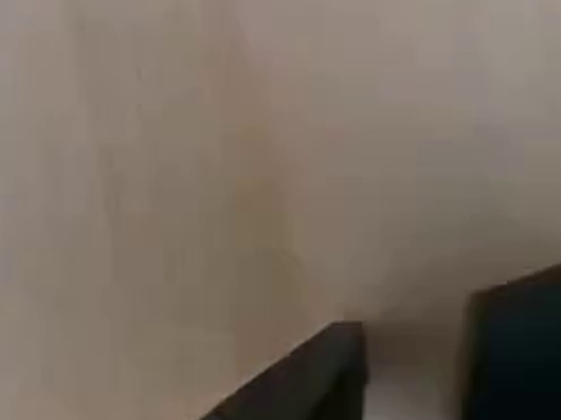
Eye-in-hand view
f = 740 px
- For this image, determine the depth of the point at (383,357). In meters, please. Digits only.
= 0.114
- Find the distance between the point at (173,301) and the camera. In meters, please. Digits only.
= 0.110
- Using depth, how far is the point at (489,118) from the point at (451,154) (meters)? Digits only.
= 0.008
- What distance is the point at (236,330) from the camera at (meters)? Digits only.
= 0.112
- how far away is the point at (557,380) from the camera in this shot
In meters, please. Digits only.
= 0.107
- how far apart the point at (383,357) and the point at (173,301)
In meters, please. Digits only.
= 0.033
- Find the distance between the point at (41,254) and the camera. In meters, please. Digits only.
= 0.108
- How far apart are the point at (41,254) and the point at (557,380) in real space, point to point (meters)? Digits only.
= 0.077
